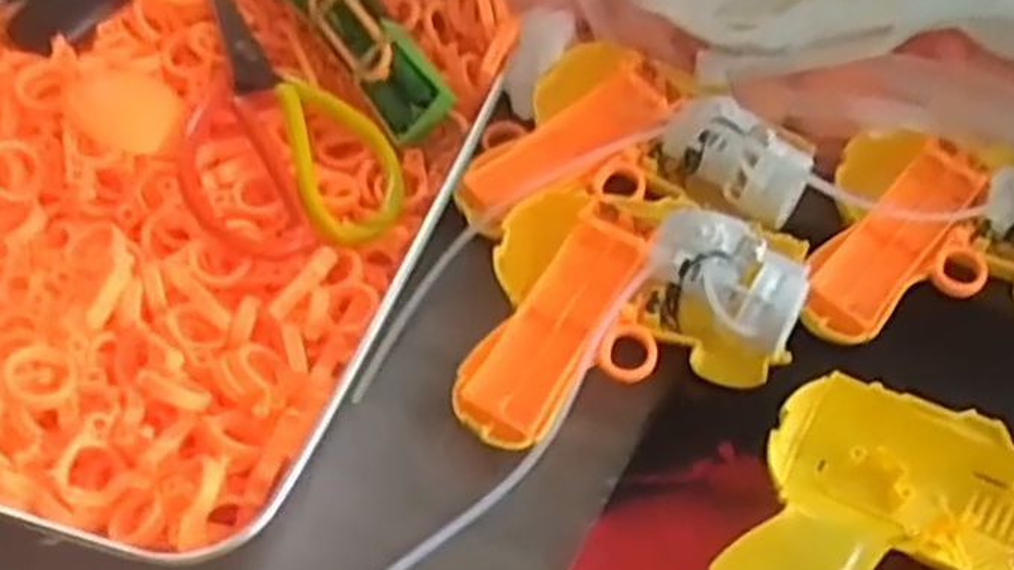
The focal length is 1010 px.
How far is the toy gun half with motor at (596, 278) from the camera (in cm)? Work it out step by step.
Opposite edges: (459, 368), (805, 273)
Real size ≈ 14.7 cm
Size in pixels = sqrt((805 - 459)^2 + (368 - 273)^2) = 359 px
Distance = focal length * real size / size in pixels = 1010 * 14.7 / 359 = 41.4 cm
